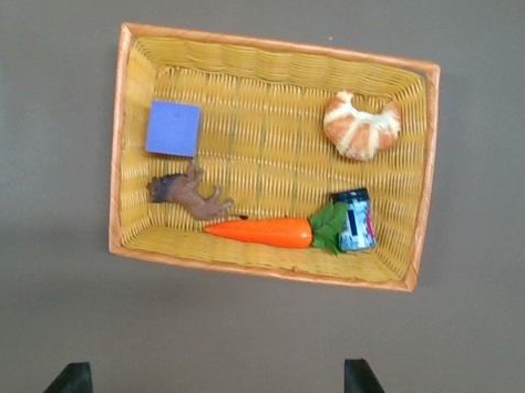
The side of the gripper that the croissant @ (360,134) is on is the right.
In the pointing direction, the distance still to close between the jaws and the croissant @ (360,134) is 15in.
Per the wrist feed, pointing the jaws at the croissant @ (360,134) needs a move up.
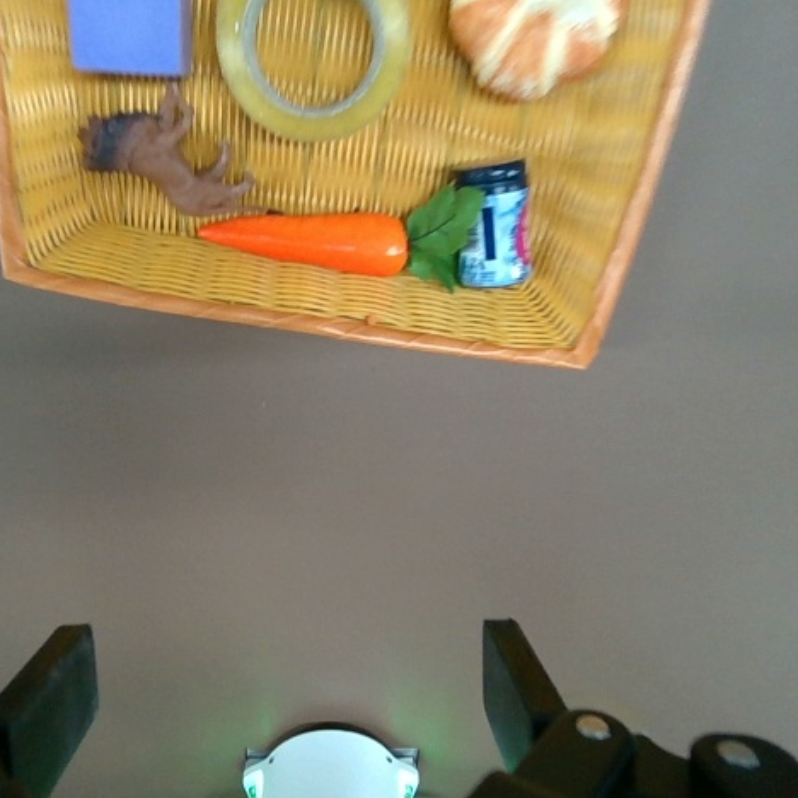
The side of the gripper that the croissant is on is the right.
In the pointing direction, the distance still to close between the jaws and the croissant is 9in.
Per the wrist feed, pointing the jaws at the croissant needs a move up.
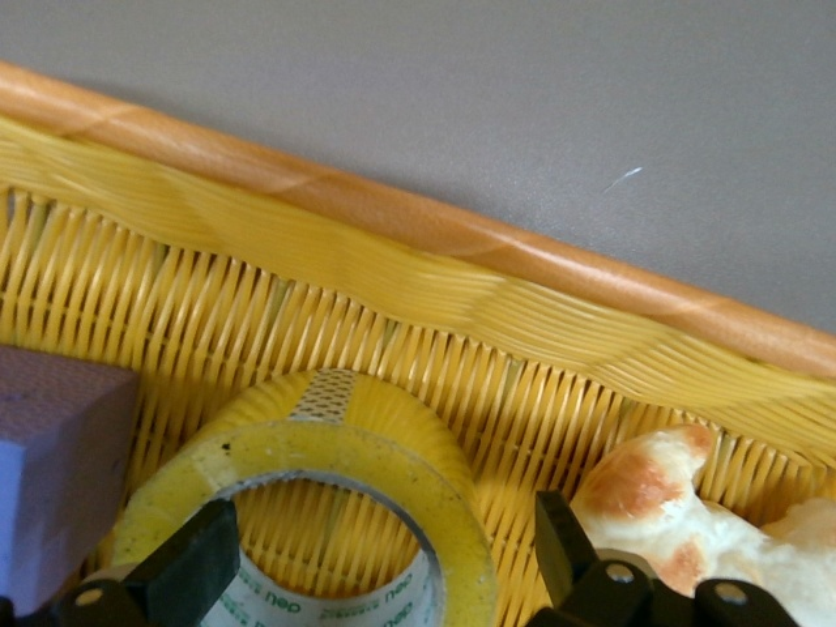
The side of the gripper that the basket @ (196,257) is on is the left.
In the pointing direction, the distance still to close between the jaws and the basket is 1in.
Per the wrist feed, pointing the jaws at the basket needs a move up.
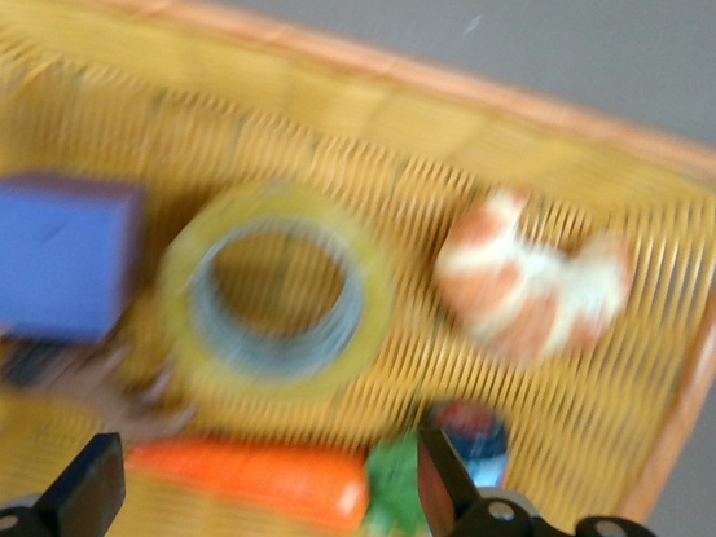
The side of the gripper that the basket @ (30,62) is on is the left.
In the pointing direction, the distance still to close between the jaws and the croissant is 3in.
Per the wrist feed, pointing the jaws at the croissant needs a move up.
